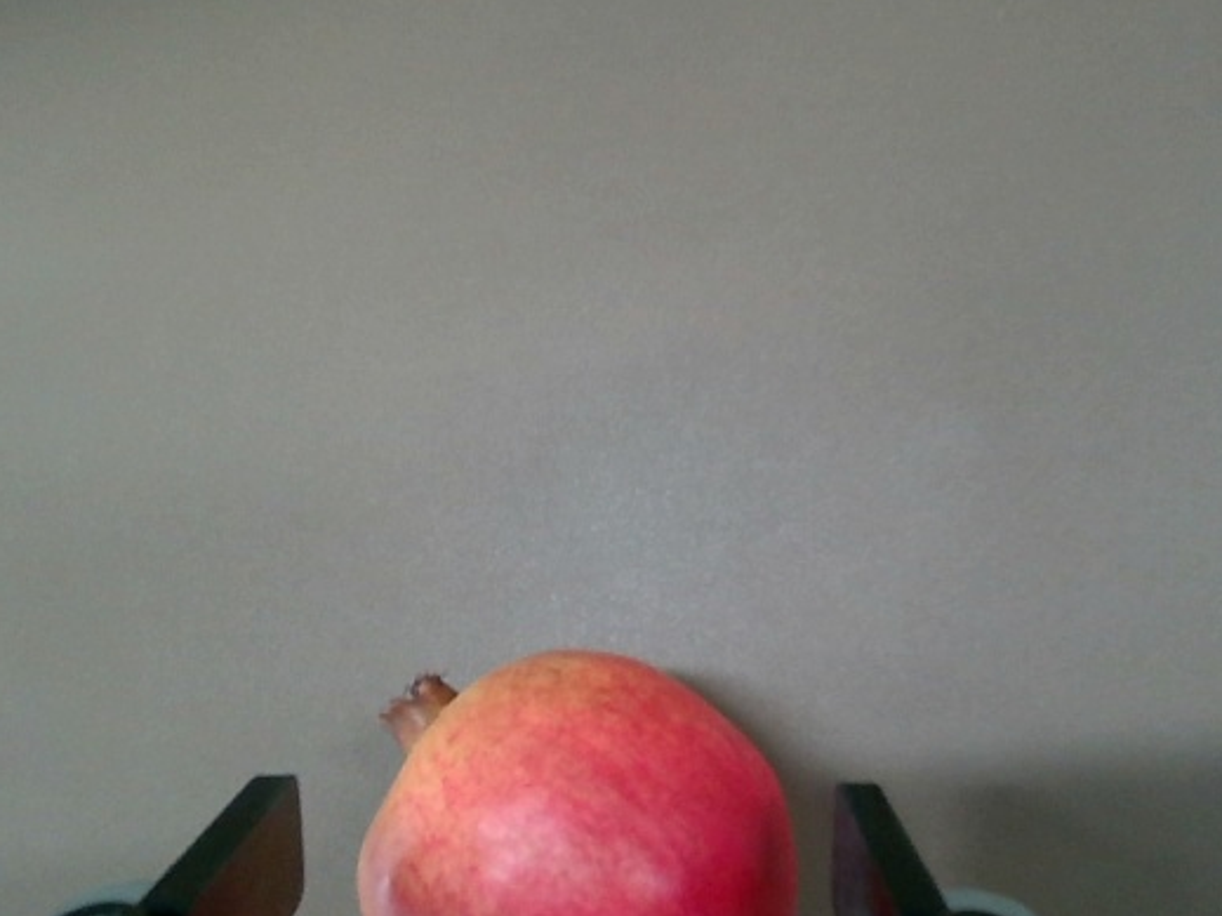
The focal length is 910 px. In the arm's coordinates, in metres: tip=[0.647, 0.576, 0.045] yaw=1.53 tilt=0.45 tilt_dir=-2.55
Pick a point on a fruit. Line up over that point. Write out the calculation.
Fruit: pixel (578, 846)
Spot straight below the gripper: (574, 803)
Gap right in the picture: about 0.008 m
Gap up in the picture: about -0.004 m
Picture right, in the arm's axes = (cos(yaw), sin(yaw)) = (cos(1.53), sin(1.53)) = (0.041, 0.999)
Picture up, in the arm's axes = (-sin(yaw), cos(yaw)) = (-0.999, 0.041)
Move = gap right * picture right + gap up * picture up = 0.008 * (0.041, 0.999) + (-0.004) * (-0.999, 0.041) = (0.004, 0.008) m
New position = tip + move = (0.647, 0.576) + (0.004, 0.008) = (0.651, 0.584) m
Distance to move = sqrt(0.004^2 + 0.008^2) = 0.009 m
Lined up to begin with (within 0.02 m)? 0.009 < 0.02, so yes
